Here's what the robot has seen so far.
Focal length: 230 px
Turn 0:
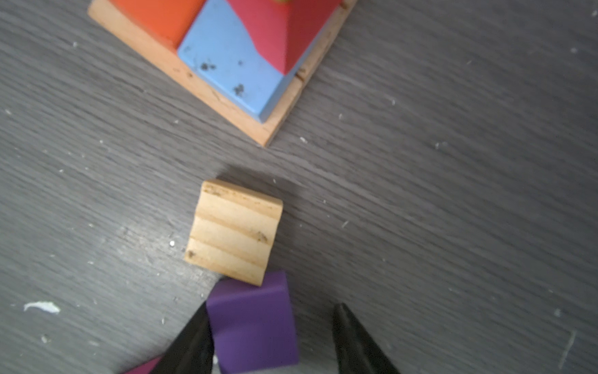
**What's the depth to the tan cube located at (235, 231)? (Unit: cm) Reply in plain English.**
About 8.0 centimetres from the camera.

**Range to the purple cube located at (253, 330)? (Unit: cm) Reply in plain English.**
Roughly 8.3 centimetres from the viewpoint.

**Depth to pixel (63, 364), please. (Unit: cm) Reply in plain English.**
Looks like 9.5 centimetres.

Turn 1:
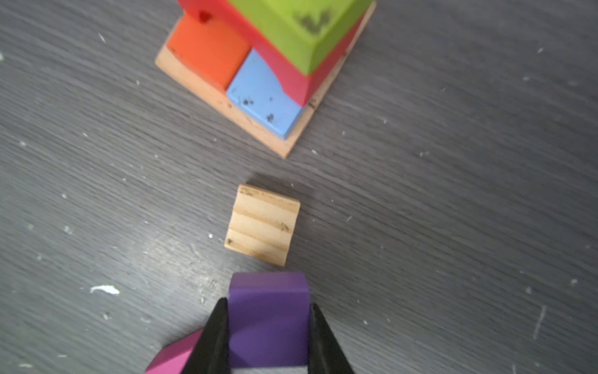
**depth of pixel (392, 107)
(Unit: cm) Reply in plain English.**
Looks like 12.1 centimetres.

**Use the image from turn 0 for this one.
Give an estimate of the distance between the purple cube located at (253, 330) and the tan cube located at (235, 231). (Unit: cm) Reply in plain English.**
About 3.5 centimetres apart.

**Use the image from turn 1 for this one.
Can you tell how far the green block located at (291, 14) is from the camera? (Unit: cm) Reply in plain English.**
Maybe 4.5 centimetres.

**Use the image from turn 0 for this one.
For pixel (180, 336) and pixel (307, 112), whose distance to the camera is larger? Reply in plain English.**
Pixel (307, 112) is deeper.

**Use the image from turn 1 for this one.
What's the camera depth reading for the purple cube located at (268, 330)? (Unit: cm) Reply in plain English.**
Somewhere near 8.5 centimetres.

